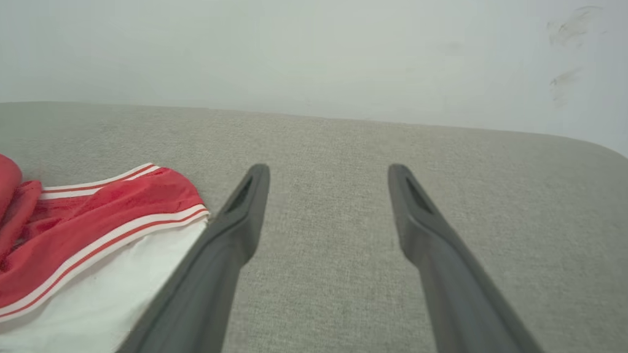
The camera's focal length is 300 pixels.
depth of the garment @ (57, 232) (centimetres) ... 21.1
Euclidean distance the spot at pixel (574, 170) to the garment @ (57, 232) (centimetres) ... 47.8
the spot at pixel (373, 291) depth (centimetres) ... 20.4
